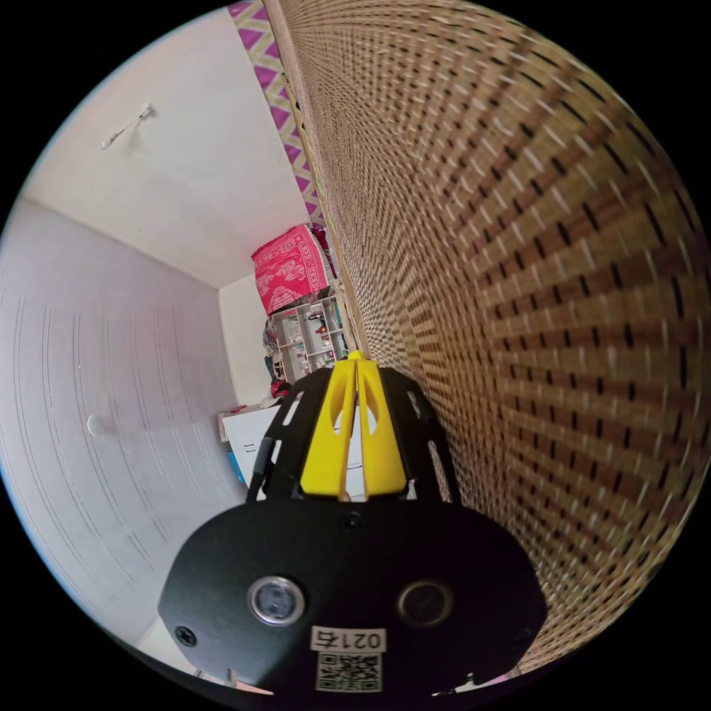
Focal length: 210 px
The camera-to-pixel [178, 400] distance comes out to 2.2 metres.
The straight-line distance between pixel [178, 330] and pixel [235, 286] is 1.5 metres.
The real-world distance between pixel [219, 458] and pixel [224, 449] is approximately 0.2 metres.
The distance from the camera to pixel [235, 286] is 3.5 metres.
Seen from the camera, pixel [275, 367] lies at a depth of 3.3 metres.
